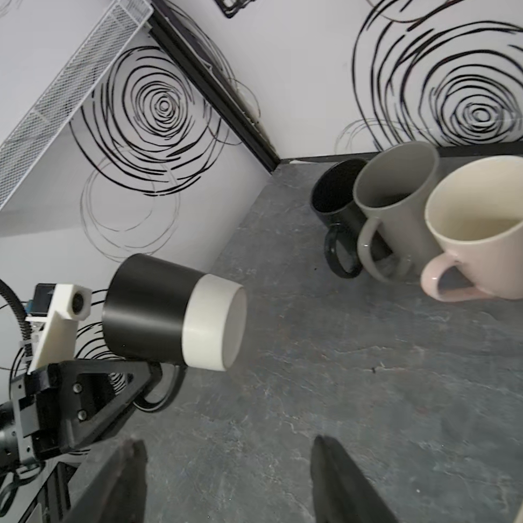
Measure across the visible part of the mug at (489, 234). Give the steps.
True span ~ 11.1 cm
Endpoints: (486, 157), (492, 297)
Span in the image = sqrt((492 - 486)**2 + (297 - 157)**2) = 140 px
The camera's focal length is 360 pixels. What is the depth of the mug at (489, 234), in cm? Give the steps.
Depth = focal length * true span / span in the image = 360 * 11.1 / 140 = 28.5 cm
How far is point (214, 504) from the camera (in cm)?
41.5
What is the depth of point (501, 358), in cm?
30.2
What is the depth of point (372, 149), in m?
0.606
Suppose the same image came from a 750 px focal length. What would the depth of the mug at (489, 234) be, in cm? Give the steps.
Depth = focal length * true span / span in the image = 750 * 11.1 / 140 = 59.5 cm
